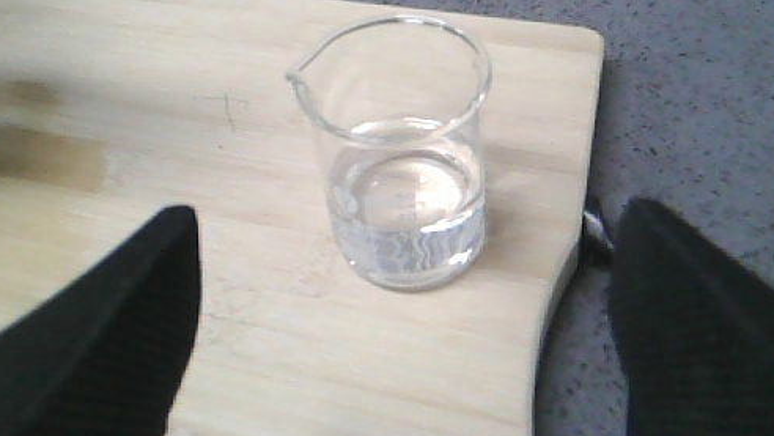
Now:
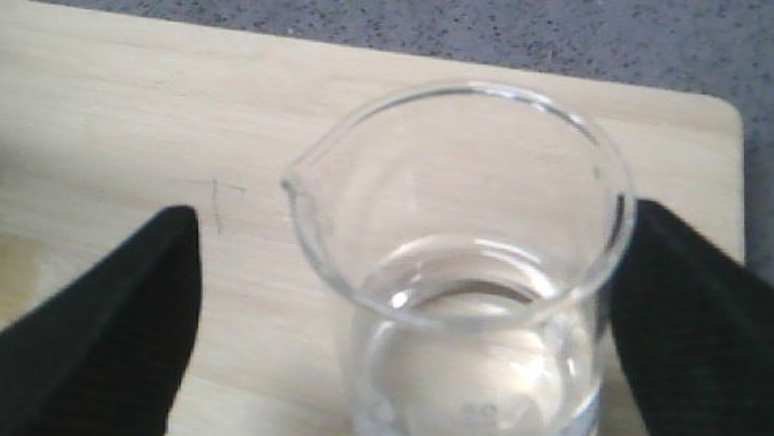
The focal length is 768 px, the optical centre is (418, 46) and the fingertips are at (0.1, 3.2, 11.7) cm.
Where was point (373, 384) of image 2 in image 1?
[345, 190]
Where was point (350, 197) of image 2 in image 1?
[329, 88]
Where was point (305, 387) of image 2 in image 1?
[300, 220]
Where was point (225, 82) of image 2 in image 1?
[226, 27]
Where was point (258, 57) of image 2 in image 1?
[250, 7]
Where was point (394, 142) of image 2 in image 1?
[355, 55]
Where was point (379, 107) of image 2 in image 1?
[344, 31]
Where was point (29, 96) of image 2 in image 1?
[73, 41]
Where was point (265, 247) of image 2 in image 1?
[266, 139]
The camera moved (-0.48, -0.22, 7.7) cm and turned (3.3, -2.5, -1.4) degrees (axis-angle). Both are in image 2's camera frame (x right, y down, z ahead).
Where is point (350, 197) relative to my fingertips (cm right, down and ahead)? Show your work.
Same point in image 1: (329, 88)
Lens distortion: small
Without the rotation = (329, 88) rotated by (-3.3, 2.5, 1.4) degrees = (361, 131)
Disparity in y = 131 - 197 = -66 px
Pixels from centre = 131 - 46 = 85 px
Depth = (focal length * move down - pixels from centre * move ahead) / disparity = (768 * (-0.22) - 85 * 7.7) / (-66) = (-168.96 - 654.5) / (-66) = -823.46 / (-66) = 12.5 cm
Right of the camera = (x - centre x) * depth / focal length = (350 - 418) * 12.5 / 768 = -1.1 cm
Down from the camera = (y - centre y) * depth / focal length = (197 - 46) * 12.5 / 768 = 2.5 cm
From the fingertips = (right, down, depth) - fingertips = (-1.1, 2.5, 12.5) - (0.1, 3.2, 11.7) = (-1.2, -0.7, 0.8) cm
Between the fingers? maybe
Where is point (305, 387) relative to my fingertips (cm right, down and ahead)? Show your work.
Same point in image 1: (300, 220)
Lens distortion: small
Without the rotation = (300, 220) rotated by (-3.3, 2.5, 1.4) degrees = (328, 263)
Disparity in y = 263 - 387 = -124 px
Pixels from centre = 263 - 46 = 217 px
Depth = (focal length * move down - pixels from centre * move ahead) / disparity = (768 * (-0.22) - 217 * 7.7) / (-124) = (-168.96 - 1670.9) / (-124) = -1839.86 / (-124) = 14.8 cm
Right of the camera = (x - centre x) * depth / focal length = (305 - 418) * 14.8 / 768 = -2.2 cm
Down from the camera = (y - centre y) * depth / focal length = (387 - 46) * 14.8 / 768 = 6.6 cm
From the fingertips = (right, down, depth) - fingertips = (-2.2, 6.6, 14.8) - (0.1, 3.2, 11.7) = (-2.3, 3.4, 3.1) cm
Between the fingers? no
